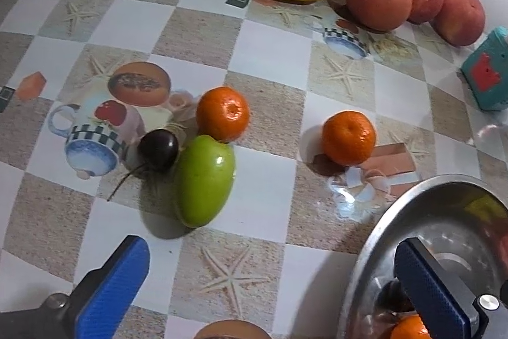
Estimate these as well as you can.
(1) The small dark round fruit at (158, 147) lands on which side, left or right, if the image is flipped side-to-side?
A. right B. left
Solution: A
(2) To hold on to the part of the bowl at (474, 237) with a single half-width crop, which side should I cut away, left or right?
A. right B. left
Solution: B
